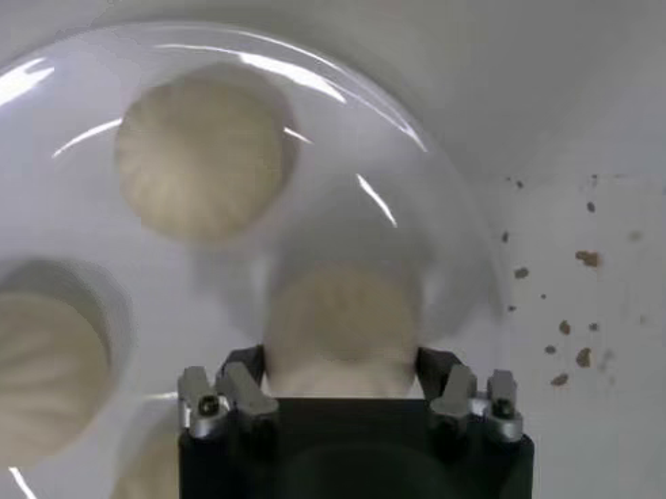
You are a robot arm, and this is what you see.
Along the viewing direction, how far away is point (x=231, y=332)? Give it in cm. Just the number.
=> 23.4
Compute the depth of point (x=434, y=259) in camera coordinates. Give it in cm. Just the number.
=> 23.8
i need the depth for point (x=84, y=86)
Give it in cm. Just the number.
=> 21.4
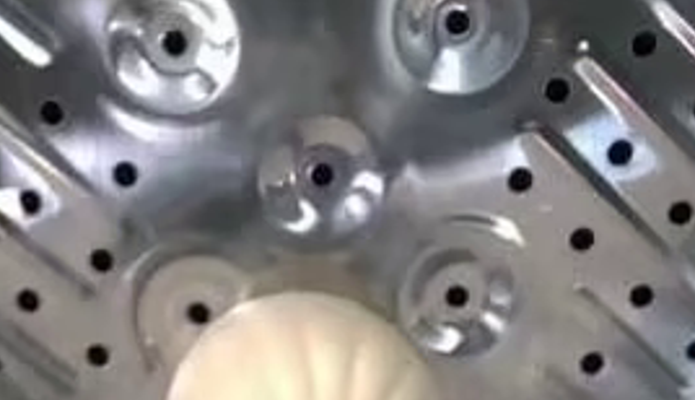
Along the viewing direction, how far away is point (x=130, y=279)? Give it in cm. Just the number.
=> 22.9
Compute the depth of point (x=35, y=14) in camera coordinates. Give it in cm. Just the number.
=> 21.1
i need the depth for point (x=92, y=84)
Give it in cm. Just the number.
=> 21.6
